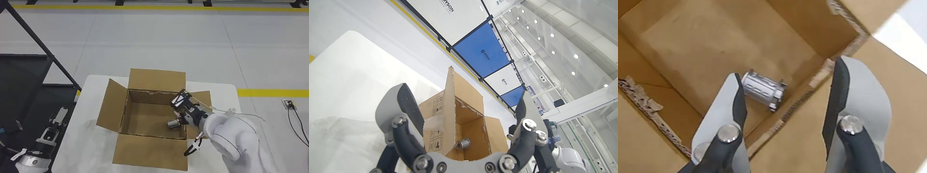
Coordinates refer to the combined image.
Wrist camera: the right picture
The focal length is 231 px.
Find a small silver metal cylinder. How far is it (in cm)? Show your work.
Pixel: (762, 89)
Endpoints: (757, 101), (766, 77)
Span in pixels = √((766 − 757)² + (101 − 77)²) = 26 px
Physical span ≈ 3.8 cm
Distance = focal length × physical span ÷ span in pixels = 231 × 3.8 ÷ 26 = 33.8 cm
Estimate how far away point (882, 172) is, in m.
0.071
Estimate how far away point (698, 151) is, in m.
0.085
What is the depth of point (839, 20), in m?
0.278
